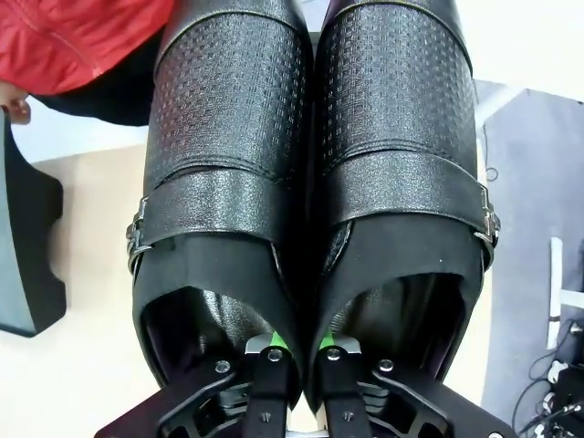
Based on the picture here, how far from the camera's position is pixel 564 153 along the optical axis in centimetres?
112.1

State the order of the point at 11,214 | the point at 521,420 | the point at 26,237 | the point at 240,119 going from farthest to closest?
the point at 521,420 → the point at 26,237 → the point at 11,214 → the point at 240,119

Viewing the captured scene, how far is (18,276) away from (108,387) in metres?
0.166

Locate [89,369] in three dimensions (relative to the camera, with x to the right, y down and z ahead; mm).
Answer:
(-246, 174, 321)

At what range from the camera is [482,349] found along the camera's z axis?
0.296 metres

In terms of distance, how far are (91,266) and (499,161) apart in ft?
4.482

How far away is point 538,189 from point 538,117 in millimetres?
344

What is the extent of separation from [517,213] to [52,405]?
1.501 metres

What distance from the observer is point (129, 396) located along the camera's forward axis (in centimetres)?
31.6

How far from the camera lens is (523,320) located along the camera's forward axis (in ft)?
3.551

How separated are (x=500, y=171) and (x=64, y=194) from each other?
1378 millimetres

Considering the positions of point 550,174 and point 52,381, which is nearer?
point 52,381

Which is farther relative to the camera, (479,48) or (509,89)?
(509,89)

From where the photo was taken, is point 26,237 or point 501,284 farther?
point 501,284

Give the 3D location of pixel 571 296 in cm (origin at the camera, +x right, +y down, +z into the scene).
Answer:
(110.9, 28.0, 95.5)

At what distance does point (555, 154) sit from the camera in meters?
1.123

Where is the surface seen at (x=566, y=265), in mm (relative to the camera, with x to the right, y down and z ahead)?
(1190, 176, 1079)

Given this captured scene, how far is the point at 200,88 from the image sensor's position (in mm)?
125

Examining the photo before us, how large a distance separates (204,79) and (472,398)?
38.1 cm

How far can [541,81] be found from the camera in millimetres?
321

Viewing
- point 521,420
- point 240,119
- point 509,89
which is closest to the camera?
point 240,119

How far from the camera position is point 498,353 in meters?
1.085

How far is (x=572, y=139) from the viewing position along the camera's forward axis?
1.124 meters
